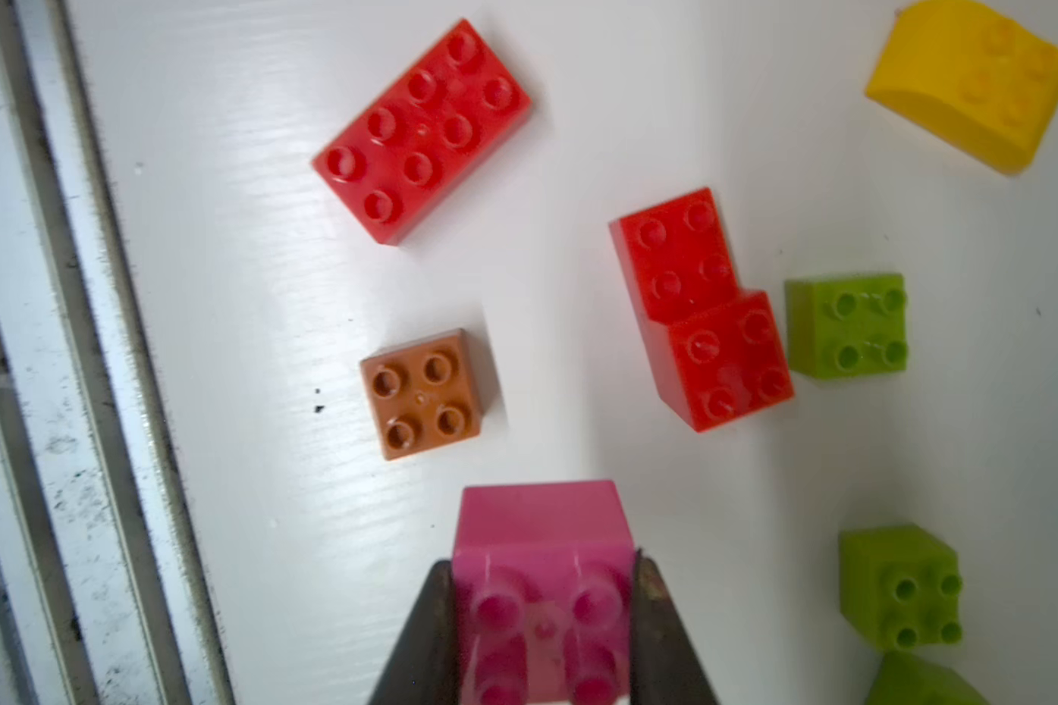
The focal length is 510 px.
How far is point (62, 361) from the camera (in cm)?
16.8
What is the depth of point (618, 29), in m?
0.17
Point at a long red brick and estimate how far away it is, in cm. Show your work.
Location: (425, 127)
Edge pixels: (348, 208), (501, 63)
Size in pixels = sqrt((501 - 348)^2 + (208 - 63)^2) = 211 px
Actual size ≈ 6.3 cm
Depth = focal length * actual size / size in pixels = 510 * 6.3 / 211 = 15.2 cm
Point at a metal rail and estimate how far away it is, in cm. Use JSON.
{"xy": [0, 332], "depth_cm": 16.6}
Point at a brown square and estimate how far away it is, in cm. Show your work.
Location: (425, 392)
Edge pixels: (372, 409), (475, 382)
Size in pixels = sqrt((475 - 372)^2 + (409 - 382)^2) = 106 px
Actual size ≈ 3.3 cm
Depth = focal length * actual size / size in pixels = 510 * 3.3 / 106 = 15.9 cm
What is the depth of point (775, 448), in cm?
19.2
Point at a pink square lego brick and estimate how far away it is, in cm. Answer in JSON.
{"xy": [538, 529], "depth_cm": 9.2}
